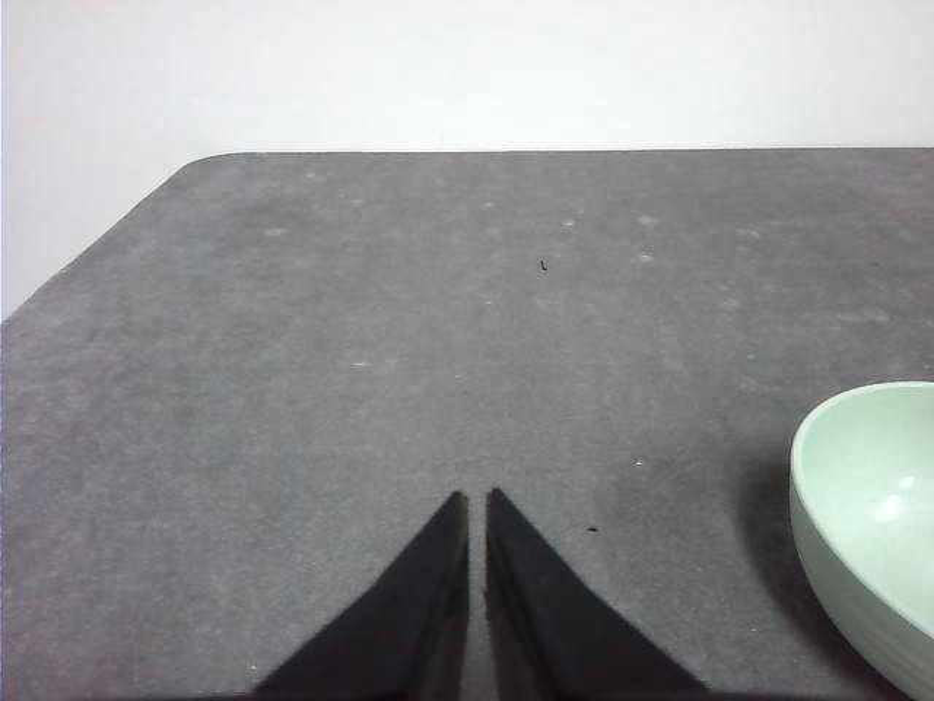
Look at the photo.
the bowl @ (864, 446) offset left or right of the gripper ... Right by 5.9 inches
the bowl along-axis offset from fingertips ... 5.0 inches
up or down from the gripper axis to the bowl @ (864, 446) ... Down
